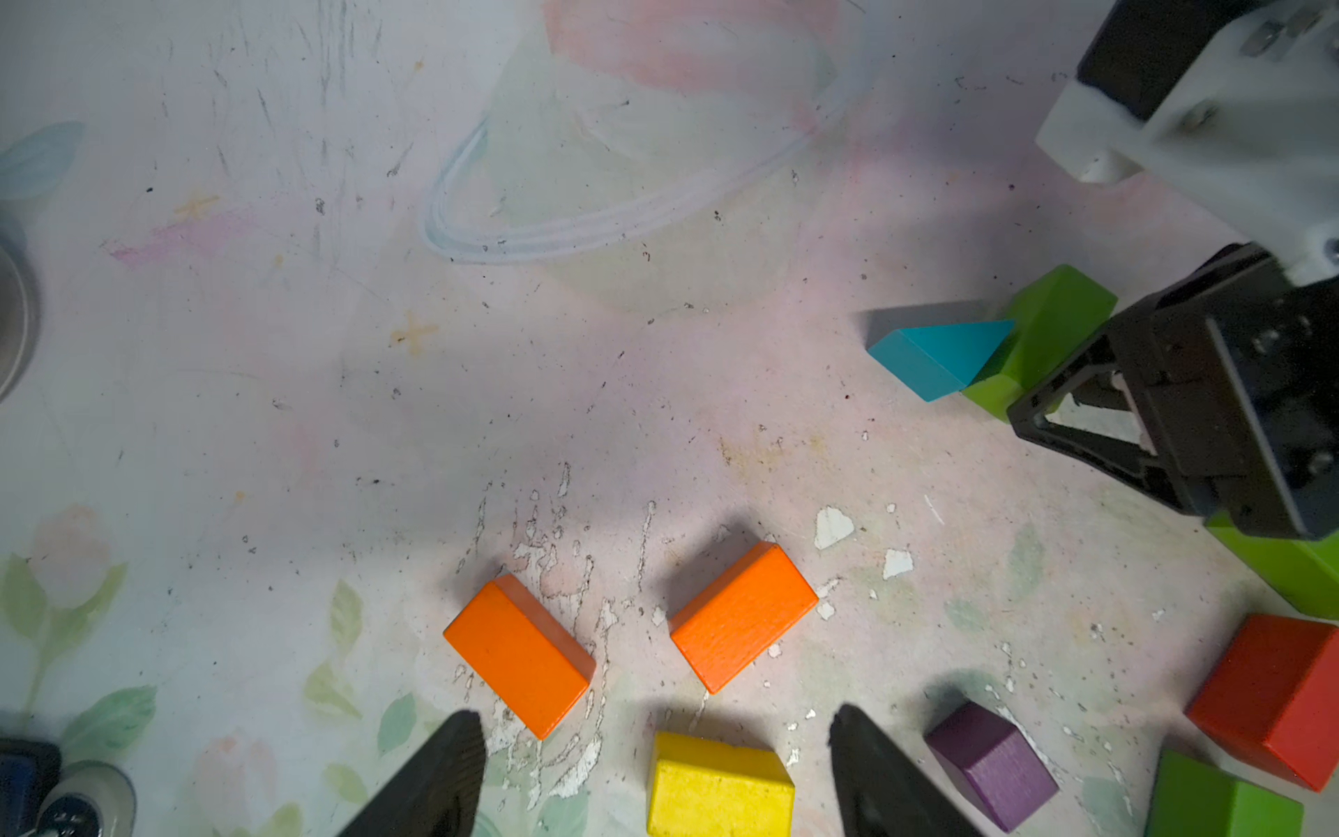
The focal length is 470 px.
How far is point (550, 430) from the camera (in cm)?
23.3
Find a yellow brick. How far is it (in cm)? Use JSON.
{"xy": [716, 786], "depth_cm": 19.0}
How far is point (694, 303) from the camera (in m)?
0.241
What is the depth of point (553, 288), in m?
0.242
